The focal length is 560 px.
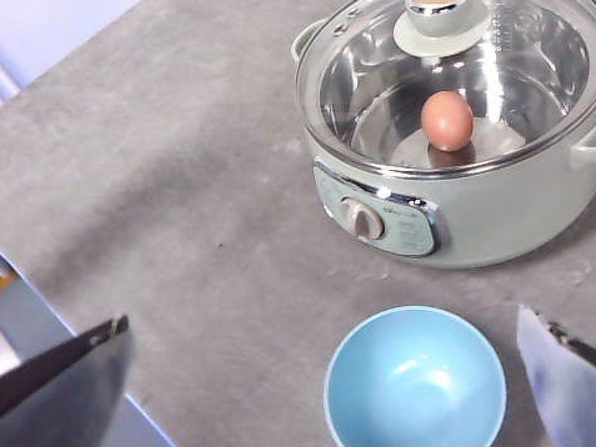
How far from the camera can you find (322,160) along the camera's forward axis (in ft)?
1.402

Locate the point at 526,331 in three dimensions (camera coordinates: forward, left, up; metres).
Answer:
(0.128, -0.053, -0.025)

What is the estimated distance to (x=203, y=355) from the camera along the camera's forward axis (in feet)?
1.639

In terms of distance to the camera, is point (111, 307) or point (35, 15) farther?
point (35, 15)

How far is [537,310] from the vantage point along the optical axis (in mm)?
429

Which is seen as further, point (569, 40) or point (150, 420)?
point (150, 420)

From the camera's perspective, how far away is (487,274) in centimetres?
46.1

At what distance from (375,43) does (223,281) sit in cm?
26.0

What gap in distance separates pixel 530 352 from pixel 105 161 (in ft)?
2.138

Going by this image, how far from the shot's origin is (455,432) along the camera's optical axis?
38.2 centimetres

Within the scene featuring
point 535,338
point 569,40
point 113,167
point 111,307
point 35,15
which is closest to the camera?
point 535,338

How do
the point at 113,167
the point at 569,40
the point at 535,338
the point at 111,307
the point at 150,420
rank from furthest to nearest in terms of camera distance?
the point at 113,167 → the point at 111,307 → the point at 150,420 → the point at 569,40 → the point at 535,338

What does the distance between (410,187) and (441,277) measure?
0.124 metres

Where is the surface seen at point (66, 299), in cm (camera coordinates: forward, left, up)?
(58.7, 23.3, -7.6)

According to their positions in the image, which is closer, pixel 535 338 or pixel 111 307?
pixel 535 338

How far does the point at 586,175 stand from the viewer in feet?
1.295

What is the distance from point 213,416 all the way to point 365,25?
1.154ft

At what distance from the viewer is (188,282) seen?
1.815ft

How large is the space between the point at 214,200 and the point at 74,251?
16.1cm

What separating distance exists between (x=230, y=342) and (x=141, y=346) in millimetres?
87

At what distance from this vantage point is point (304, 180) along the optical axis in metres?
0.586

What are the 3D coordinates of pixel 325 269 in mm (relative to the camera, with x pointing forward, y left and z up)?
(514, -25, -42)

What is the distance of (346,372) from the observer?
15.96 inches
